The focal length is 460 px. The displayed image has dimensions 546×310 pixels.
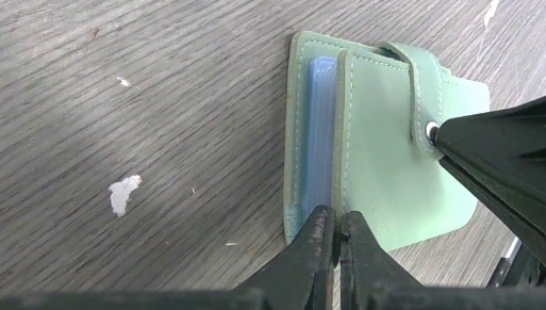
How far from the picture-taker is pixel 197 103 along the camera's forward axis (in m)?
0.132

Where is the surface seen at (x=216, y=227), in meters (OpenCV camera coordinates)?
(-0.016, 0.021, 0.139)

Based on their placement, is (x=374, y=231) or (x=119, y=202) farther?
(x=374, y=231)

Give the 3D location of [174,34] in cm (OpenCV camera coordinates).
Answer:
(-2.5, -3.1, 12.6)

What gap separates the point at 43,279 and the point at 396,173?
4.23 inches

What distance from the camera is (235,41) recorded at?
139 millimetres

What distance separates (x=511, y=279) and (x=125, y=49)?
0.285 m

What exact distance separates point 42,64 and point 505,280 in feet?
0.971

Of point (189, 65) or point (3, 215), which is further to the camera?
point (189, 65)

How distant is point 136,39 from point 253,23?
0.124ft

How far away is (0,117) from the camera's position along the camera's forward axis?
0.103 meters

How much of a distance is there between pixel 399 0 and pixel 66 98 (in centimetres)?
14.0

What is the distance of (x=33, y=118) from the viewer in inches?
4.19

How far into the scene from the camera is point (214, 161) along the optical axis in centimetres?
13.7

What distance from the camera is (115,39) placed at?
11.7 cm

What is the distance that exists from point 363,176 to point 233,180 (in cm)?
4.1

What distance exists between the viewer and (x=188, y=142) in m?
0.131

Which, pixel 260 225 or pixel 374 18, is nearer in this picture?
pixel 260 225

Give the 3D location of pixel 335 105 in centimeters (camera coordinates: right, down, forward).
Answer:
(2.0, -1.5, 14.0)

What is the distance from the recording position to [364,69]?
0.142 meters

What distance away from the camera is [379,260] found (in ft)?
0.310

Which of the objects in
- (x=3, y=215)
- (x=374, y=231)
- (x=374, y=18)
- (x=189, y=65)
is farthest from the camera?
(x=374, y=18)

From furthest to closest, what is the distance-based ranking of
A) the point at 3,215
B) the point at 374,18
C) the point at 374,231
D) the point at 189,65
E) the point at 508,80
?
the point at 508,80 > the point at 374,18 > the point at 374,231 > the point at 189,65 > the point at 3,215
